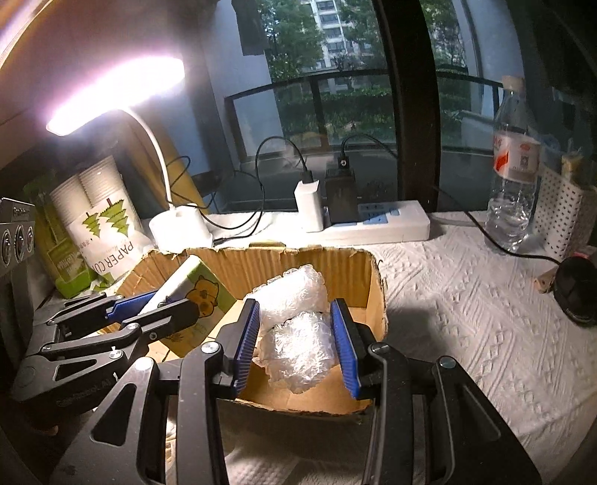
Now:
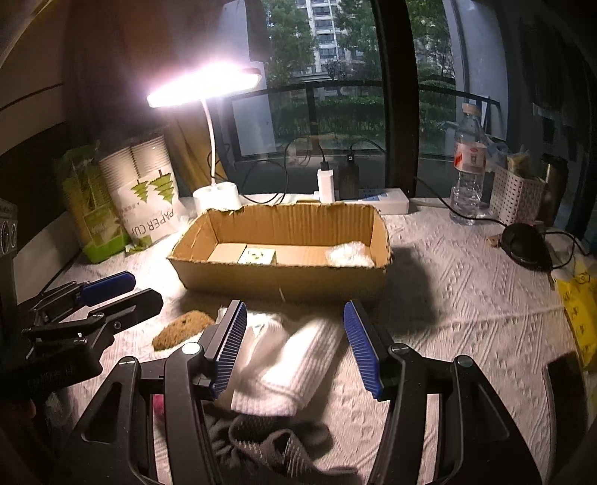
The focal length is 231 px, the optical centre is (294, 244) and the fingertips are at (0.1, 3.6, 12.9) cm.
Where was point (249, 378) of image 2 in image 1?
out of view
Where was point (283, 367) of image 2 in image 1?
out of view
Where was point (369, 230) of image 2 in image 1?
[364, 286]
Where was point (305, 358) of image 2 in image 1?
out of view
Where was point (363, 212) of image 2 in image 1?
[353, 261]
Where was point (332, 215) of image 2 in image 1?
[304, 263]
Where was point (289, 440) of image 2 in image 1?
out of view
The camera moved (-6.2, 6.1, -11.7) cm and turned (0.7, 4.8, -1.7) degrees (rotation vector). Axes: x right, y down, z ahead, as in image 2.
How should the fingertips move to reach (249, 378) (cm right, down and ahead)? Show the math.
Match in image 1: out of view, so can't triangulate
Depth ≈ 15.2 cm
Right of the camera ≈ -3.4 cm
Down from the camera ≈ 10.3 cm
Offset = (right, down, depth) - fingertips = (-3.4, 10.3, 15.2) - (0.1, 3.6, 12.9) = (-3.5, 6.7, 2.3) cm
Between the fingers? no
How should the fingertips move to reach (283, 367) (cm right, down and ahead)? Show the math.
Match in image 1: out of view, so can't triangulate
Depth ≈ 16.6 cm
Right of the camera ≈ -0.9 cm
Down from the camera ≈ 9.9 cm
Offset = (right, down, depth) - fingertips = (-0.9, 9.9, 16.6) - (0.1, 3.6, 12.9) = (-1.0, 6.3, 3.7) cm
Between the fingers? no
